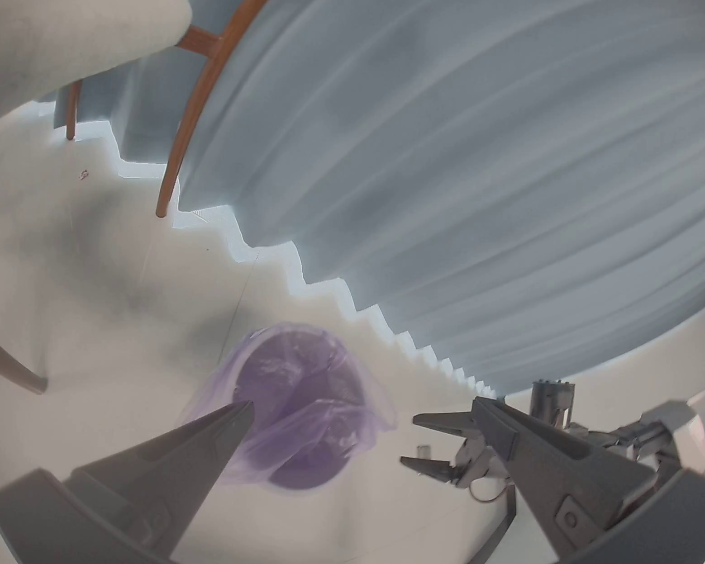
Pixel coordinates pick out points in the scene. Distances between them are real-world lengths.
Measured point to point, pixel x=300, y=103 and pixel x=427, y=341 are 95.3 cm apart.
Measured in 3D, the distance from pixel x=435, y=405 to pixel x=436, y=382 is 12.2 cm.
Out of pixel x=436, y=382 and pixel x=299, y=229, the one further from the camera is pixel x=436, y=382.
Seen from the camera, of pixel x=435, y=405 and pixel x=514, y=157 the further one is pixel x=435, y=405.
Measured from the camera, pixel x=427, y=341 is 98.3 cm away.
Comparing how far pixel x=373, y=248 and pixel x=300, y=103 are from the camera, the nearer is pixel x=300, y=103.
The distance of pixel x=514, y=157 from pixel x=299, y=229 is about 51.8 cm.
